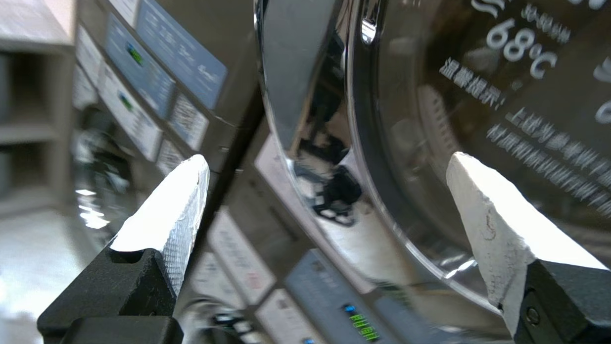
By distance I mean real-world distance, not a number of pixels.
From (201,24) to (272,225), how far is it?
38.2 centimetres

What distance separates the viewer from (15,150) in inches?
52.25

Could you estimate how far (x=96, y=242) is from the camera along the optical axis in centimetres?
124.0

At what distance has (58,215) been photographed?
5.006 feet

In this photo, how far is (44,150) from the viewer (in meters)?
1.277

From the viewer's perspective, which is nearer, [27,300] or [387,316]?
[387,316]

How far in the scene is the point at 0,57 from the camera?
95.7 centimetres

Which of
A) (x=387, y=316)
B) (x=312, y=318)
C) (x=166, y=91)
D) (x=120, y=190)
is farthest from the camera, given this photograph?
(x=120, y=190)

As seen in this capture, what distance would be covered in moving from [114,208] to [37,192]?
2.567 ft

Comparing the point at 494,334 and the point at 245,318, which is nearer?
the point at 494,334

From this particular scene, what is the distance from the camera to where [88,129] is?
3.518 ft

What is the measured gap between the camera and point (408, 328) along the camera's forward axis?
44.8 centimetres

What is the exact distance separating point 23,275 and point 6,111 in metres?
0.667

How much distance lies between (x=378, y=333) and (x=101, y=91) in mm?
929

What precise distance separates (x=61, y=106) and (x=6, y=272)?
707 millimetres

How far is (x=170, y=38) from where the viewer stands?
637mm

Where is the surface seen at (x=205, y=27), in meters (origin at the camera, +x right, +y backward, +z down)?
(-0.178, -0.572, -0.255)

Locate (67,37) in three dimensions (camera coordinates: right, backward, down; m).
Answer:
(-0.749, -1.007, -0.422)

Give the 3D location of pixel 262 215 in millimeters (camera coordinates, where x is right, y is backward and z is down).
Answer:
(-79, -597, 80)

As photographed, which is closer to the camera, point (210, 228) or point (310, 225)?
point (310, 225)

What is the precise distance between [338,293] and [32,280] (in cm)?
141.3

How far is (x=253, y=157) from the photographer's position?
58.9 cm

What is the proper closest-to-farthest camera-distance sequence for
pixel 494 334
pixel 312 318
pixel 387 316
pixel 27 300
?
pixel 494 334 → pixel 387 316 → pixel 312 318 → pixel 27 300
